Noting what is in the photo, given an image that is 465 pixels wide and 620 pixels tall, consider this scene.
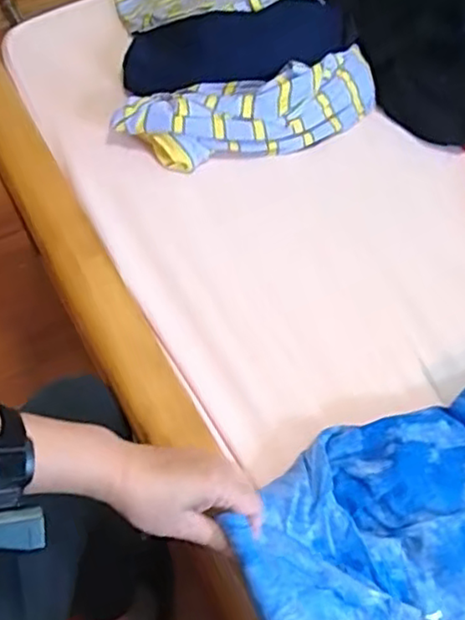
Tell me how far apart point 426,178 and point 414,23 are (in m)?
0.210

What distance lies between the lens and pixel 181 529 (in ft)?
1.708

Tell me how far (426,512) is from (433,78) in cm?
58.9

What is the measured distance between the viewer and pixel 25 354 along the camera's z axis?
119.8cm

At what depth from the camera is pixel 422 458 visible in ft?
2.117

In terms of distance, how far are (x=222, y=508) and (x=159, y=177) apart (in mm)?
497

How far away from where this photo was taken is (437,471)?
2.108 feet

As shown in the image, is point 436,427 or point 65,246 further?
point 65,246

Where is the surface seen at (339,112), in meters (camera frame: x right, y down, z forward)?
(0.144, -0.262, 0.924)

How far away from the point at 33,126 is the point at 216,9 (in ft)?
0.924

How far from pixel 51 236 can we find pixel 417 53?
1.786 feet

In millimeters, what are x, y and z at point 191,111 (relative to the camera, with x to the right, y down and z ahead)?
(-51, -244, 857)

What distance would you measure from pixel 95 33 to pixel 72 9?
71 millimetres

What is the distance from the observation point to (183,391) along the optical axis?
70.0cm

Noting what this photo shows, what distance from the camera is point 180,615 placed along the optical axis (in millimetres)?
1063

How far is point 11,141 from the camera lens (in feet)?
2.773

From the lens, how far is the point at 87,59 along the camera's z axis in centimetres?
96.2

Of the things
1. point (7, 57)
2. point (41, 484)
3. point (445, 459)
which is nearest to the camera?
point (41, 484)

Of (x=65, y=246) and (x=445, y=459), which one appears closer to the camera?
(x=445, y=459)

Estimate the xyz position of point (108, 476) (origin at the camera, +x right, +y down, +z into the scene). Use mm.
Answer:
(-95, 128, 489)

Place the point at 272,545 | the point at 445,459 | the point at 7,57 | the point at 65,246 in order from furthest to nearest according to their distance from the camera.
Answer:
the point at 7,57, the point at 65,246, the point at 445,459, the point at 272,545

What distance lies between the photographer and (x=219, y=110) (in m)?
0.866
